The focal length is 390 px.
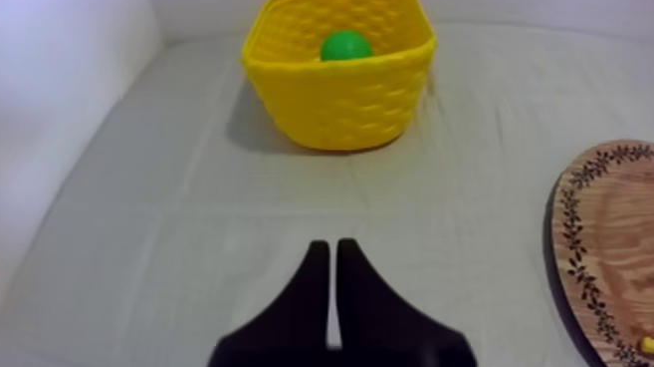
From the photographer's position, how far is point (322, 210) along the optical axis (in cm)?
36.8

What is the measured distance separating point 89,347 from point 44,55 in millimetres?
382

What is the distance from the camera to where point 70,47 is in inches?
17.52

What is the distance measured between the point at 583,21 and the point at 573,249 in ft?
1.686

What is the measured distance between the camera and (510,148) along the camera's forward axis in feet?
1.290

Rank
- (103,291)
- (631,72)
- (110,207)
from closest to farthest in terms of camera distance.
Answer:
(103,291)
(110,207)
(631,72)

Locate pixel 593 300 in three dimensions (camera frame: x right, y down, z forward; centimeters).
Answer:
(21.9, 9.6, 25.0)

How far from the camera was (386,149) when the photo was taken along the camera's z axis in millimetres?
418

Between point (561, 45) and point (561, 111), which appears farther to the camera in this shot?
point (561, 45)

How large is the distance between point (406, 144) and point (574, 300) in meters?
0.243

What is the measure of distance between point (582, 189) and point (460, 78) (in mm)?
239

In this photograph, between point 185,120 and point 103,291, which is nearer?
point 103,291

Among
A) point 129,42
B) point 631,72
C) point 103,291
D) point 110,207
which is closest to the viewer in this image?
point 103,291

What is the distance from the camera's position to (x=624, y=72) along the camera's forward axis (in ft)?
1.546

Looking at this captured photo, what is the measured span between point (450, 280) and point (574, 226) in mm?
135

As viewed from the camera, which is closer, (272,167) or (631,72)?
(272,167)

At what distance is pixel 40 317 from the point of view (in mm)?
309

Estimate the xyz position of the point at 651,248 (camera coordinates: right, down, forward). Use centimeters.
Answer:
(31.1, 6.2, 26.7)

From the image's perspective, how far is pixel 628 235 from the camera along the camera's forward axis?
0.284 m

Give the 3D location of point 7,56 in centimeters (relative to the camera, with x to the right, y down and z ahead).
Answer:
(-39.5, -15.8, 33.4)

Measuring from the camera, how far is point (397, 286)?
30.4 cm

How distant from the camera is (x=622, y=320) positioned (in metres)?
0.233

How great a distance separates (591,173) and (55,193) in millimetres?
666
